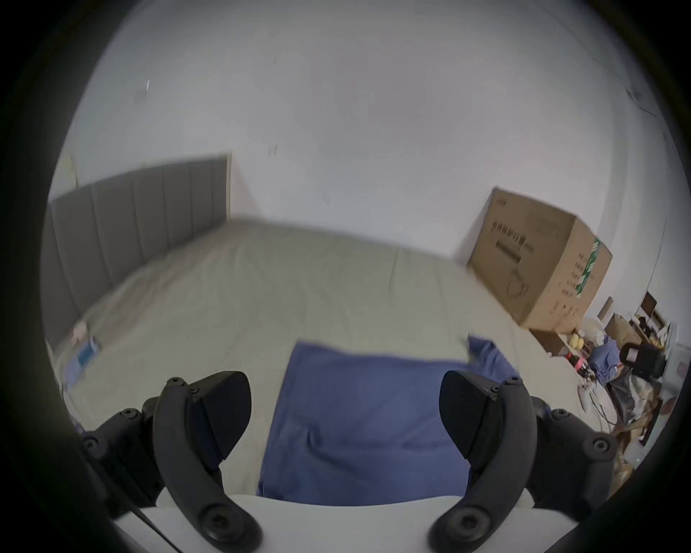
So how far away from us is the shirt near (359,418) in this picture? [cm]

30 cm

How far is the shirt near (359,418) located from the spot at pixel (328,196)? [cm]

101 cm

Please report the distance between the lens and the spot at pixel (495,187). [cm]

91 cm

